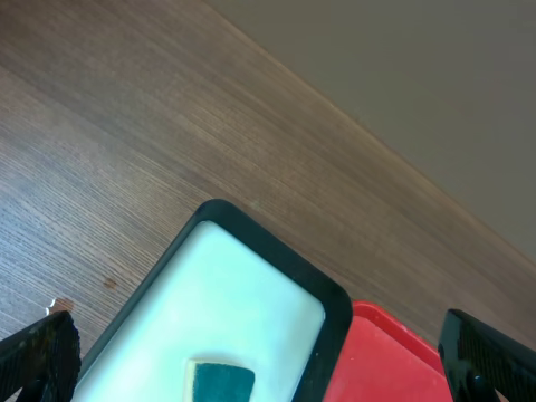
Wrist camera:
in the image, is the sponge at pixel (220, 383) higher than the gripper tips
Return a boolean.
False.
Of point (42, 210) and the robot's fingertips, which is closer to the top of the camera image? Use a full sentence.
Point (42, 210) is nearer the top of the camera image than the robot's fingertips.
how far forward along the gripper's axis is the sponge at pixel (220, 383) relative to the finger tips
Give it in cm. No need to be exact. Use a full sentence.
In the pointing direction, the distance still to close between the jaws and the sponge at pixel (220, 383) is 13 centimeters.
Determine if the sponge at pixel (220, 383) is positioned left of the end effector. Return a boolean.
true
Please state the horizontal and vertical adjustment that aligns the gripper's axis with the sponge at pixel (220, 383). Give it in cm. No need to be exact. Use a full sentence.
It's 3 centimeters to the left and 19 centimeters down in the gripper's frame.
